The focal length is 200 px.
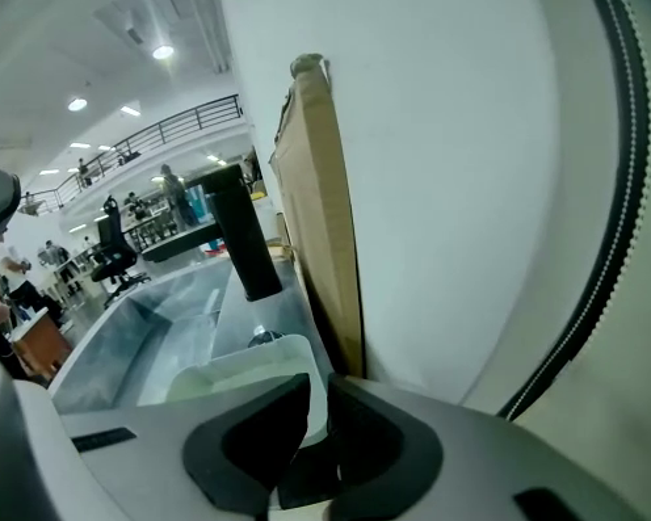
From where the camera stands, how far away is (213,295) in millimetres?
465

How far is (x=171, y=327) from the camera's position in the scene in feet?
1.440

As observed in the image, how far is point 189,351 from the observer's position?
1.196 feet

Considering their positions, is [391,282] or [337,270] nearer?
[391,282]

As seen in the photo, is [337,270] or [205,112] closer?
[337,270]

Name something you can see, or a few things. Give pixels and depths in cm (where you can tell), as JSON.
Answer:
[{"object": "soap dish", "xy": [244, 374], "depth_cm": 17.4}, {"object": "sink", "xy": [134, 330]}, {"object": "black faucet", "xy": [240, 243], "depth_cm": 23.9}]

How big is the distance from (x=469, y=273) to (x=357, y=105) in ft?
0.240

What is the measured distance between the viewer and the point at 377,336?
0.419 feet

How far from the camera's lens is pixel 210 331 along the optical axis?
413 mm

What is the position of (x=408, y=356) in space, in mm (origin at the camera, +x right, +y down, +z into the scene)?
(43, 49, 92)

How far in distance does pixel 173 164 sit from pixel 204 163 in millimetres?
924

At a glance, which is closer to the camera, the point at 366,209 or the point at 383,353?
the point at 366,209

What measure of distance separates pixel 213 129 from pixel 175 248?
6.936 m

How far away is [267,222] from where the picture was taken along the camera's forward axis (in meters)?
1.235

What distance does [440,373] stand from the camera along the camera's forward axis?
69 mm

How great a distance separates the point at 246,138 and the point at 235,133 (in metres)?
0.360

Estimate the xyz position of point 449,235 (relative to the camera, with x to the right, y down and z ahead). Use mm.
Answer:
(35, -7, 51)

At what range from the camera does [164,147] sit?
4.411 metres
